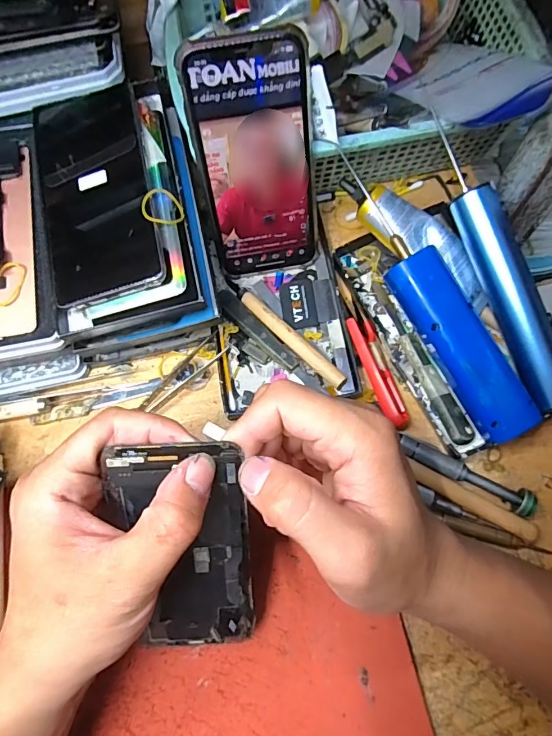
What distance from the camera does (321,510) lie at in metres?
0.173

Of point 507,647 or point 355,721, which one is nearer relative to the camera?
point 507,647

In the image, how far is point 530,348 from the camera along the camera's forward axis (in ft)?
0.956

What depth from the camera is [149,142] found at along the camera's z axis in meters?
0.310

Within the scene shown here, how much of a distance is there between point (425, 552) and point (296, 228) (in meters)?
0.234

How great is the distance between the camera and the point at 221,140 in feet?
0.927

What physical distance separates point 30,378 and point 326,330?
22.2cm

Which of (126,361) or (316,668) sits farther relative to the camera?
(126,361)

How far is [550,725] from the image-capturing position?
0.253 metres

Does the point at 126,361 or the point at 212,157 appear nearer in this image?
the point at 212,157

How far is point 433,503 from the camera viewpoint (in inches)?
11.17

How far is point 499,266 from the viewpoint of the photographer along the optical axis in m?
0.294

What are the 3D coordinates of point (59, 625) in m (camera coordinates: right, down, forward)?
(-0.086, 0.103, 0.177)

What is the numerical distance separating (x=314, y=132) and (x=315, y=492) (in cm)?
23.7

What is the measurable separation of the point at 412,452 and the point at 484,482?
4.8 centimetres

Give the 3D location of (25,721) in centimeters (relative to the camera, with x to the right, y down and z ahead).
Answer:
(-10.4, 14.7, 18.5)

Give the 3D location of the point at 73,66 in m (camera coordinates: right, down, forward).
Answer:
(-0.143, -0.214, 0.315)

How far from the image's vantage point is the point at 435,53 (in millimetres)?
377

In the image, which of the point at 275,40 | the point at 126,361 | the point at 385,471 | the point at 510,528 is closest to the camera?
the point at 385,471

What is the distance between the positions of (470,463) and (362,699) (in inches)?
6.22

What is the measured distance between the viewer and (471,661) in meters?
0.266

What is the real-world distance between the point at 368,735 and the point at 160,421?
216mm

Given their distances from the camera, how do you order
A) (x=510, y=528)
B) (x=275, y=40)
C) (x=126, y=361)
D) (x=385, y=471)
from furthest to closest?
(x=126, y=361) → (x=510, y=528) → (x=275, y=40) → (x=385, y=471)
